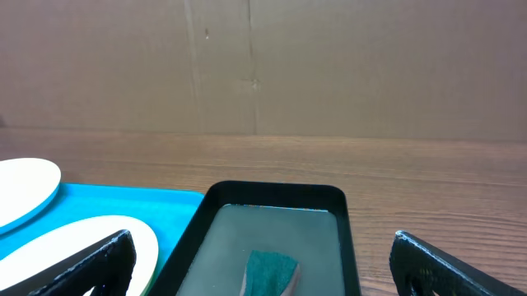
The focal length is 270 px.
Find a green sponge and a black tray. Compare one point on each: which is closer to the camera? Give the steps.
Green sponge: at (272, 275), depth ≈ 25.9 cm
Black tray: at (229, 192), depth ≈ 39.2 cm
Comparison: 25.9 < 39.2
Closer: green sponge
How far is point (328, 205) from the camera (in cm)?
37.0
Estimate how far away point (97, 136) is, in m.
0.699
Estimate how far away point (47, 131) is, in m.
0.754
